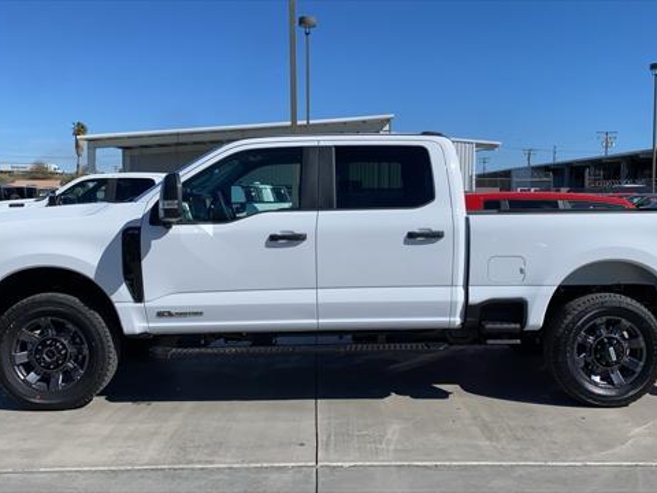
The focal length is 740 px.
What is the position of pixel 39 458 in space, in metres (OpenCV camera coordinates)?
(-1.83, 1.34, 4.77)

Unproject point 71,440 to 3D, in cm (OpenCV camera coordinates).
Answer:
(-174, 131, 508)

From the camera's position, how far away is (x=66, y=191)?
1338cm

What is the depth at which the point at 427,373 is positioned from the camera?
263 inches

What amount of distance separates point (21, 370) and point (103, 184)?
318 inches

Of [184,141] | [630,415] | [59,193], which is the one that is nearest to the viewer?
[630,415]

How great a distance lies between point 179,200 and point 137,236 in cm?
45

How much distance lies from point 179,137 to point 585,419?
98.6ft

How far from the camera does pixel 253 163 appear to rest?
5632 millimetres

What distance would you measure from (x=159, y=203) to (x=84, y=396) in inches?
62.8

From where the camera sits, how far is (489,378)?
6.48 metres

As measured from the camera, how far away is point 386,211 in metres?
5.48

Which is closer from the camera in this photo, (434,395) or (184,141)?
(434,395)

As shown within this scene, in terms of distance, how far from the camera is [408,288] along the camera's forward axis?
5473 millimetres

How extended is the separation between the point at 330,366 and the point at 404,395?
3.69 ft

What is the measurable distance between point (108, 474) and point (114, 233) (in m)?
1.78

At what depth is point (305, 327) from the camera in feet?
18.1

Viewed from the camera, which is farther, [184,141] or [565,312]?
[184,141]

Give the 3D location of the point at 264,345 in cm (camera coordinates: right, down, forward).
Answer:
(-48, 76, 566)

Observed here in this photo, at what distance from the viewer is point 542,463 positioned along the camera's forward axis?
451 cm

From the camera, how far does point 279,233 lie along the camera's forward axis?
5408 millimetres

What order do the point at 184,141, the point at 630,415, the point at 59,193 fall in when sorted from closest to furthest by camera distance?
the point at 630,415 → the point at 59,193 → the point at 184,141
